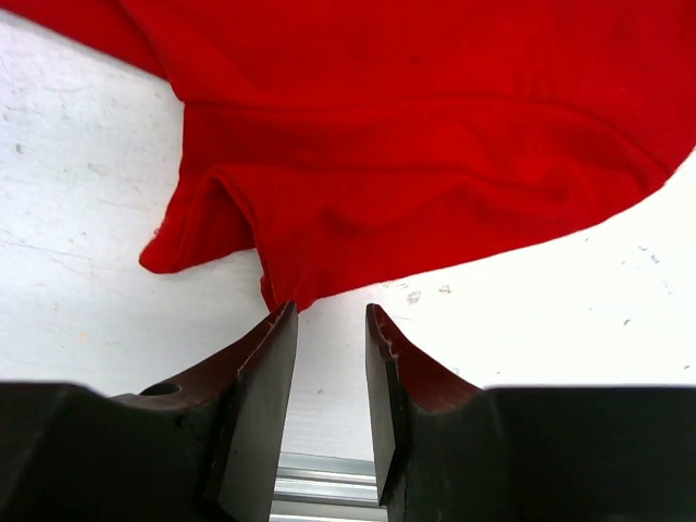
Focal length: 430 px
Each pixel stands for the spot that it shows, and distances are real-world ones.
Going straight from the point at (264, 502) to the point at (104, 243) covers 14 cm.
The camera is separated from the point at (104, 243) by 18 cm.
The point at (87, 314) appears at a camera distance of 19 cm.
